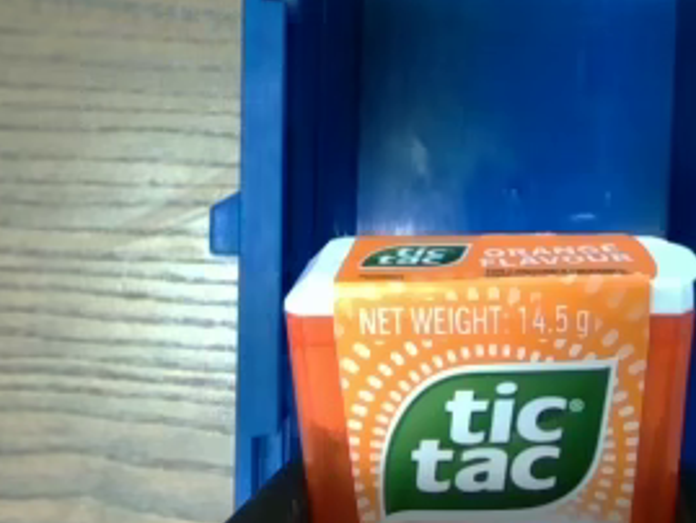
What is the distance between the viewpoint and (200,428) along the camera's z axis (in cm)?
23.0

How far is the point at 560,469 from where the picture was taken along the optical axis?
78mm

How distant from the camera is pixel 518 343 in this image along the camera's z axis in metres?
0.075

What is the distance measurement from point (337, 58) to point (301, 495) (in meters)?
0.111

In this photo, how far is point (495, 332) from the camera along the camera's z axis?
0.075 metres

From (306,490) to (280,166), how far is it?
59 mm

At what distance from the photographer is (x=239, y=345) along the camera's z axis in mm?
140

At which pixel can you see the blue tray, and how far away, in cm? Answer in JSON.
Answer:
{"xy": [267, 122], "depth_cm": 13.4}

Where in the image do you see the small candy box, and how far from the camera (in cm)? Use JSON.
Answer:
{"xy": [500, 446], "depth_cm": 7.8}

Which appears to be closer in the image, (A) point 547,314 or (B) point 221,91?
(A) point 547,314

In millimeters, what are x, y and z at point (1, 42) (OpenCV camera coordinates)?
(-88, -57, 228)

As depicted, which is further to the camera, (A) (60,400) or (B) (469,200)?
(A) (60,400)

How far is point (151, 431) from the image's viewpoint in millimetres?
232

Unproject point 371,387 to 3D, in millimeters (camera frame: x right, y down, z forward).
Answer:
(2, 11, 78)

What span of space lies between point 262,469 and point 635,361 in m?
0.083

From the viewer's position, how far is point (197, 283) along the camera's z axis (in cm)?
22.7

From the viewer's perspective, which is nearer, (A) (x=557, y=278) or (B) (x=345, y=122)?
(A) (x=557, y=278)

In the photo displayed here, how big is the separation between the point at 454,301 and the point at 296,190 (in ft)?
0.241

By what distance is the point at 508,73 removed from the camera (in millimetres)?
207
